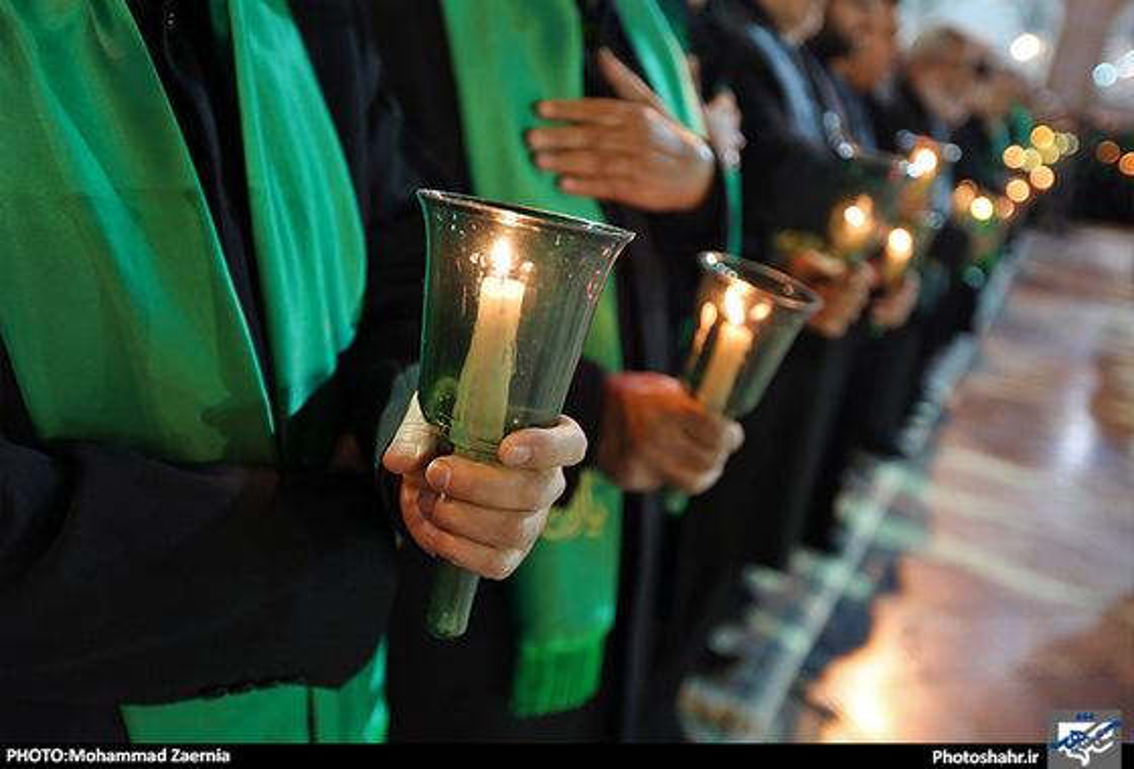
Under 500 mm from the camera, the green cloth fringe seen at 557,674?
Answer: No.
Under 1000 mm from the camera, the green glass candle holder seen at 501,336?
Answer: Yes.
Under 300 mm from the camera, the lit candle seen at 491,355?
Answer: No.
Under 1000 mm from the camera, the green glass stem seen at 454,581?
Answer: Yes.
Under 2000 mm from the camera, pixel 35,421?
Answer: Yes.
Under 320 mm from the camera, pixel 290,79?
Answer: No.
